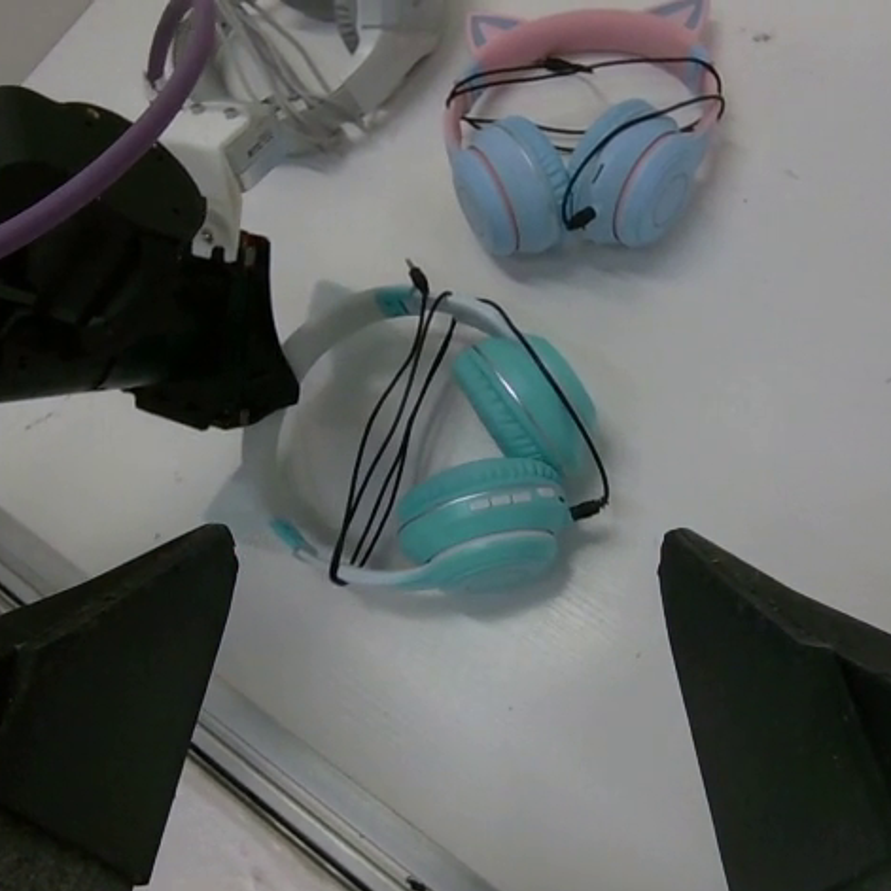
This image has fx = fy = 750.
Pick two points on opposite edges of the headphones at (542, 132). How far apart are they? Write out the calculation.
Actual span: about 16.7 cm
Endpoints: (447, 141), (717, 118)
Span in pixels = sqrt((717 - 447)^2 + (141 - 118)^2) = 271 px
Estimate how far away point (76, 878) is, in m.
0.092
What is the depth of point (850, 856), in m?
0.075
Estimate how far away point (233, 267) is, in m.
0.345
